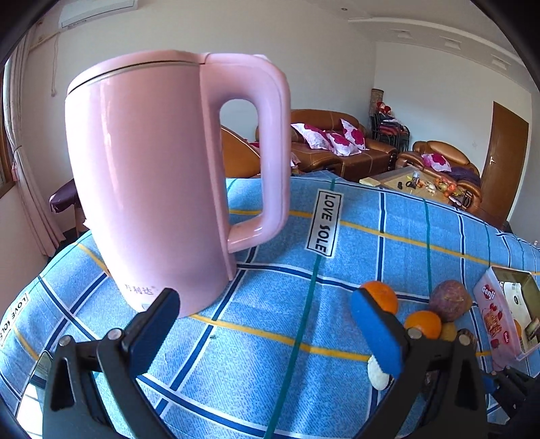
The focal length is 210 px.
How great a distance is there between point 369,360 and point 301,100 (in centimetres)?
292.7

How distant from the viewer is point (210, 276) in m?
0.179

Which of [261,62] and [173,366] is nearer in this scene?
[261,62]

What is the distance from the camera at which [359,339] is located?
0.498 ft

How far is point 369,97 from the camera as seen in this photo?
3.106 meters

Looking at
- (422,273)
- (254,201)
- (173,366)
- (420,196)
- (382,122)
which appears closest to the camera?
(173,366)

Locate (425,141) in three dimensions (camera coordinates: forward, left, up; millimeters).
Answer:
(2707, -3025, 1671)

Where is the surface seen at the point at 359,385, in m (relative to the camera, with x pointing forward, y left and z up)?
(0.117, -0.076, -0.122)

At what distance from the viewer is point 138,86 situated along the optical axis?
0.254ft

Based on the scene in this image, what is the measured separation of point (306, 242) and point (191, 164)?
0.160 meters

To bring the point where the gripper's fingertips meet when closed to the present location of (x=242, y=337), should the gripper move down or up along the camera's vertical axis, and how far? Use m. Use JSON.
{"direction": "down", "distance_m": 0.054}

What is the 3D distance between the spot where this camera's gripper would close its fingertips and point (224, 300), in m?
0.083

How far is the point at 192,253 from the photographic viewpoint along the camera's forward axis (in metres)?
0.155

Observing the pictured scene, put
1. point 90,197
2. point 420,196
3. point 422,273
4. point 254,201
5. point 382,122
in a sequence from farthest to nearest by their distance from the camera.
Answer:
point 382,122 → point 420,196 → point 254,201 → point 422,273 → point 90,197

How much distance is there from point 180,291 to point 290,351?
10.3 centimetres

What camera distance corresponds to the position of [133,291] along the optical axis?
147mm

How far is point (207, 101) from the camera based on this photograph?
11.3 cm

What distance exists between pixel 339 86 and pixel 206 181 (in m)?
3.573

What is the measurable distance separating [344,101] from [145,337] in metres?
3.783

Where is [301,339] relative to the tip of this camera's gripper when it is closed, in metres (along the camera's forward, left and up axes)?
(0.025, -0.032, -0.057)

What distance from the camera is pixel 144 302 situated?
0.502ft

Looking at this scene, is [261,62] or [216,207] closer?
[261,62]

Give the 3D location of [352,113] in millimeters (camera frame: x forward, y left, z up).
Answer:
(3018, -1579, 2089)

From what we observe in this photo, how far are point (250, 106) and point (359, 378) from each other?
2448mm

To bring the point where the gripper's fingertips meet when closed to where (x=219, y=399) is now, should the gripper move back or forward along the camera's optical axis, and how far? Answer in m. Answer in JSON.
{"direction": "back", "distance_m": 0.020}

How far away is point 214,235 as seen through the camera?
0.170 m

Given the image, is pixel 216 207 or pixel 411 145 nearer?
pixel 216 207
